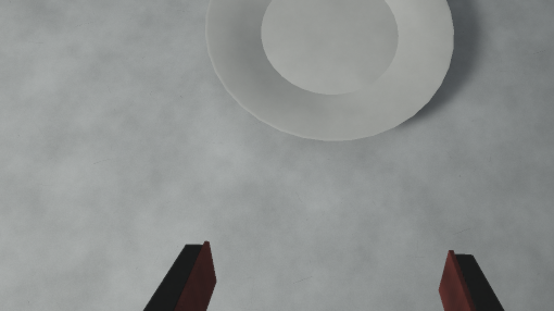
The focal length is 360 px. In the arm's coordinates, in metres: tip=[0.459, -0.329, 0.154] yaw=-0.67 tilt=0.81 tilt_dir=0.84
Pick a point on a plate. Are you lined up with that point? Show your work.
Plate: pixel (329, 33)
Spot straight below the gripper: (312, 257)
Gap right in the image ≈ 0.009 m
Gap up in the image ≈ 0.224 m
Image right, in the arm's axes = (cos(yaw), sin(yaw)) = (cos(-0.67), sin(-0.67)) = (0.784, -0.621)
Image up, in the arm's axes = (-sin(yaw), cos(yaw)) = (0.621, 0.784)
Move = gap right × image right + gap up × image up = 0.009 × (0.784, -0.621) + 0.224 × (0.621, 0.784) = (0.146, 0.170) m
Goal = tip + move = (0.459, -0.329) + (0.146, 0.170) = (0.605, -0.159) m
Length of the move = √(0.146² + 0.170²) = 0.224 m
Lined up (within 0.02 m)? 0.224 ≥ 0.02, so no
